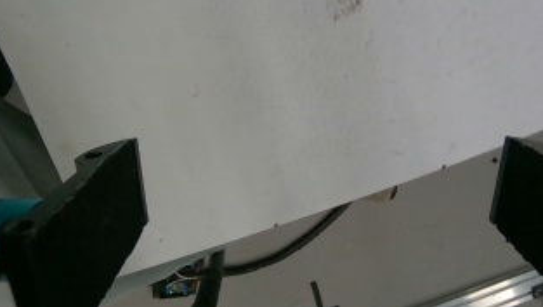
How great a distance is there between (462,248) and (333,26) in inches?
36.09

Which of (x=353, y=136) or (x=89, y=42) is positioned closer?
(x=89, y=42)

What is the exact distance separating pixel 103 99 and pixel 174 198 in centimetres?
7.8

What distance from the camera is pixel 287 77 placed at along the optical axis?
24.5 cm

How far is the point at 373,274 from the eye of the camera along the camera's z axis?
3.105 ft

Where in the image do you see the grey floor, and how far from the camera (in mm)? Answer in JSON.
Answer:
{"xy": [431, 250], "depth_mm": 957}

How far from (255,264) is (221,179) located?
0.683 m

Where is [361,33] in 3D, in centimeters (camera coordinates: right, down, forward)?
(6.0, -7.9, 24.5)

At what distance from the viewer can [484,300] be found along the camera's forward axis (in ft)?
3.300

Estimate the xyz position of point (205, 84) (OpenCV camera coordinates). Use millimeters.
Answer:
(-42, -44, 239)

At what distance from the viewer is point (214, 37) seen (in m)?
0.233

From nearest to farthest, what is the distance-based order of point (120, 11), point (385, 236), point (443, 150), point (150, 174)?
point (120, 11), point (150, 174), point (443, 150), point (385, 236)

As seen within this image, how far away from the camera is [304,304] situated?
0.937m

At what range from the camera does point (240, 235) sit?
26.8cm

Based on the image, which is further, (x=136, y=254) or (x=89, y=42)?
(x=136, y=254)

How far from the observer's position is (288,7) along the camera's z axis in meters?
0.235

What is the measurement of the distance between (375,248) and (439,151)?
713 mm

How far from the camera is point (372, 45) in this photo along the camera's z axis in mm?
248

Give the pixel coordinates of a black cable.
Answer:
(292, 247)
